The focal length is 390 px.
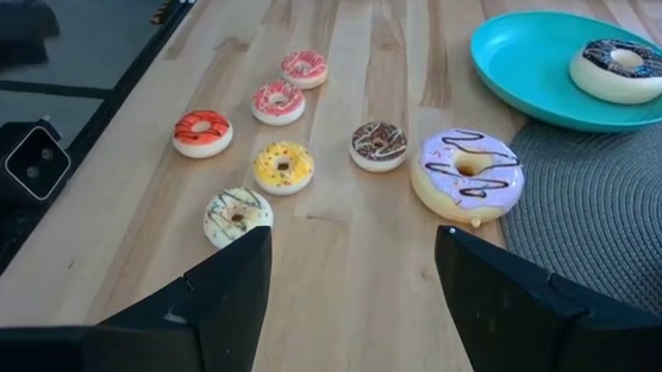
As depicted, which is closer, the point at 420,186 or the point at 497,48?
the point at 420,186

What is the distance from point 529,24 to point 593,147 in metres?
0.182

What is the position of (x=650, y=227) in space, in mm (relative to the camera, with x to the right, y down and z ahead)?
(239, 31, 292)

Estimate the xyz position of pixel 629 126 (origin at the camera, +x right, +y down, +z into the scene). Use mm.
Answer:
(247, -49, 322)

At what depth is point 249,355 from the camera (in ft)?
0.277

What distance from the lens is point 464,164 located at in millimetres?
304

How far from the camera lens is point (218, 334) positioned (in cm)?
6.6

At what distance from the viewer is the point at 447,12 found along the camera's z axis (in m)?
0.493

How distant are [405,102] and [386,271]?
0.182 m

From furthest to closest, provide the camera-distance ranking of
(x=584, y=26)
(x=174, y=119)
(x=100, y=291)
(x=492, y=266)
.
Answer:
(x=584, y=26) > (x=174, y=119) > (x=100, y=291) > (x=492, y=266)

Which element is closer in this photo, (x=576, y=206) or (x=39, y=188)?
(x=39, y=188)

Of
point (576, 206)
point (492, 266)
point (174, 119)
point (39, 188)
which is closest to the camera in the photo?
point (492, 266)

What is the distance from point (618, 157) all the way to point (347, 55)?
0.905 feet

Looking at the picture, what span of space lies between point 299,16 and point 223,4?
104mm

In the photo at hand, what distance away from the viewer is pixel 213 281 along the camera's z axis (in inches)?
2.84

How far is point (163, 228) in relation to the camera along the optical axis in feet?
0.928

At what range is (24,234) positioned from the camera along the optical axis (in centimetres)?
27.6

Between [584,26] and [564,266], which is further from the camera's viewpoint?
[584,26]

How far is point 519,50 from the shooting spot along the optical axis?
1.412 feet

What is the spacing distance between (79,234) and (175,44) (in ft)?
0.823

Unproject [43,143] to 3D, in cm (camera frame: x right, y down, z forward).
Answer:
(-21.2, -3.2, 28.1)

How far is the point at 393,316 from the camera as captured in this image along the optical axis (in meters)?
0.248

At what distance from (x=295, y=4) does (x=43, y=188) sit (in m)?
0.364
